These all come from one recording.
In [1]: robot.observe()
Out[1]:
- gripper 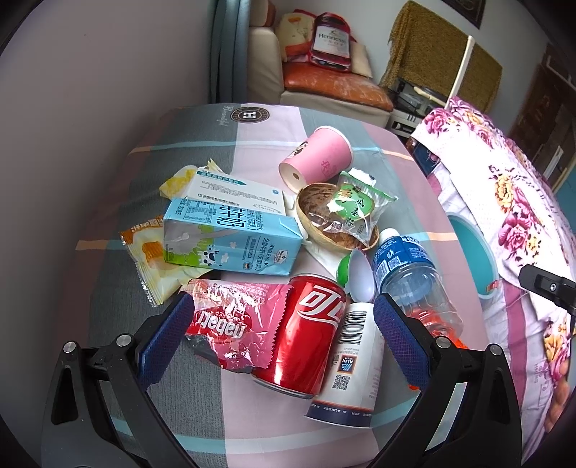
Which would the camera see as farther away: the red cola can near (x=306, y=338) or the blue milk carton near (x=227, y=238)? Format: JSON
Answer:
{"answer": "blue milk carton"}
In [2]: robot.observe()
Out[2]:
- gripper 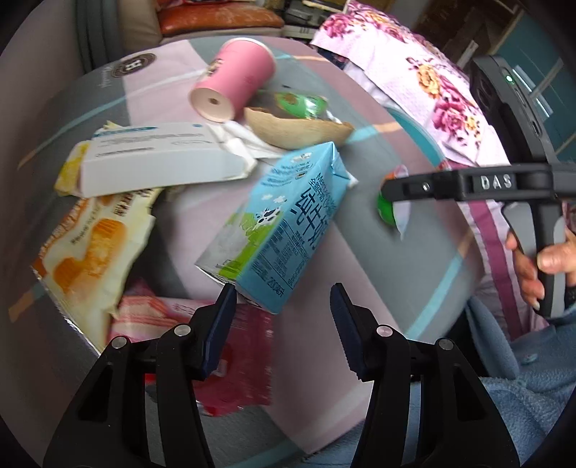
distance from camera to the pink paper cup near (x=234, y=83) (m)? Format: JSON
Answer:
{"answer_m": 0.168}
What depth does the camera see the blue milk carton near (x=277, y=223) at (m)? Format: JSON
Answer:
{"answer_m": 0.109}
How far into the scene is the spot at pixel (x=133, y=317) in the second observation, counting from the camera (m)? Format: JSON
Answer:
{"answer_m": 0.101}
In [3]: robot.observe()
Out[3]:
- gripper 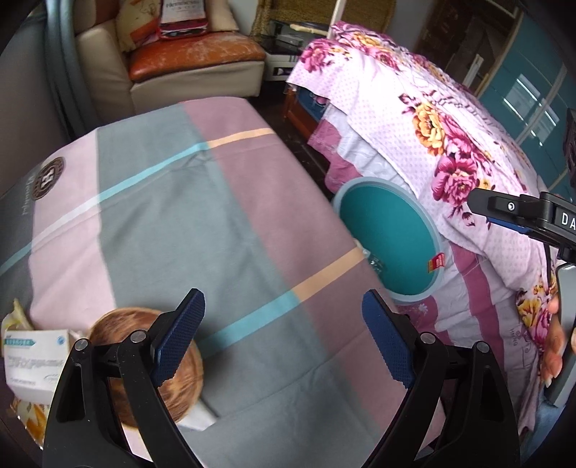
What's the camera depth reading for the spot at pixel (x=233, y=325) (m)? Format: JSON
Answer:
{"answer_m": 0.170}
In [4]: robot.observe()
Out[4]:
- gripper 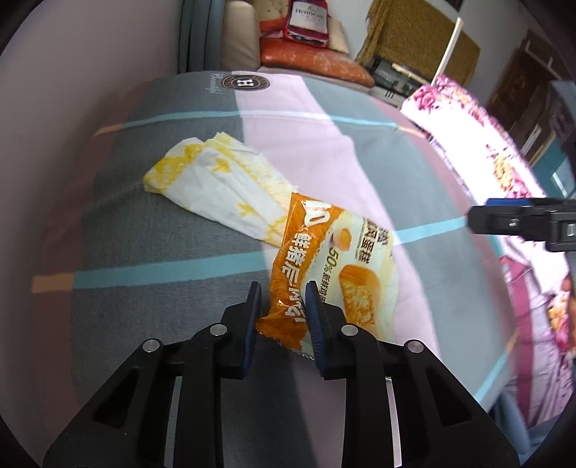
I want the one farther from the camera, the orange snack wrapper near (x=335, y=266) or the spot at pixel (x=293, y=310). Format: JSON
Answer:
{"answer": "orange snack wrapper near (x=335, y=266)"}
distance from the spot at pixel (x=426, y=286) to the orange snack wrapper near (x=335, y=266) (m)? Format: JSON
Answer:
{"answer_m": 0.110}
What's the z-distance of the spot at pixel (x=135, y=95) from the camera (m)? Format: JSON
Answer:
{"answer_m": 0.250}
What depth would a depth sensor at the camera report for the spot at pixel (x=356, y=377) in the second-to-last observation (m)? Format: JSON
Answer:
{"answer_m": 0.164}
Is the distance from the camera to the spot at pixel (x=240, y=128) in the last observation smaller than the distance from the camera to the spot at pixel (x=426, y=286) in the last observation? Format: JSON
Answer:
{"answer": false}
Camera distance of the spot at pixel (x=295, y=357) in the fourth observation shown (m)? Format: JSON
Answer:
{"answer_m": 0.125}
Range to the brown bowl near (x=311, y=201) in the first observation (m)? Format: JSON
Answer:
{"answer_m": 0.243}
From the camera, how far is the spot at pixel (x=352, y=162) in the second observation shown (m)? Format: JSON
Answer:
{"answer_m": 0.226}
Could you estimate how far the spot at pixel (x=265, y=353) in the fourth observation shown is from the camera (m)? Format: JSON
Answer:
{"answer_m": 0.123}
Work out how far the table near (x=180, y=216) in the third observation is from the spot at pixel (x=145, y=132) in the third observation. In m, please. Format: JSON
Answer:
{"answer_m": 0.170}
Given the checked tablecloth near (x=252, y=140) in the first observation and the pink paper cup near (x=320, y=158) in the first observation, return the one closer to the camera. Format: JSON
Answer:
{"answer": "pink paper cup"}
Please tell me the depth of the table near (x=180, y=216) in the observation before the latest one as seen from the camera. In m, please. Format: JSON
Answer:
{"answer_m": 0.204}
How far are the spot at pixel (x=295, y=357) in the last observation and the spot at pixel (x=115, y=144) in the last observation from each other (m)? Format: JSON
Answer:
{"answer_m": 0.274}
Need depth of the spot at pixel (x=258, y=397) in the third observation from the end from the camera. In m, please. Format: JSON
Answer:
{"answer_m": 0.094}
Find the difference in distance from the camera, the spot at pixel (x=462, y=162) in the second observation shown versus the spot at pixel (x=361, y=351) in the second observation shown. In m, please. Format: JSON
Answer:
{"answer_m": 0.347}
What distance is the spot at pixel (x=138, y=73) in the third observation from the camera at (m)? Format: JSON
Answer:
{"answer_m": 0.576}
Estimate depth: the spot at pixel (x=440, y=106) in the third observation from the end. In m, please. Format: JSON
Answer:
{"answer_m": 0.404}
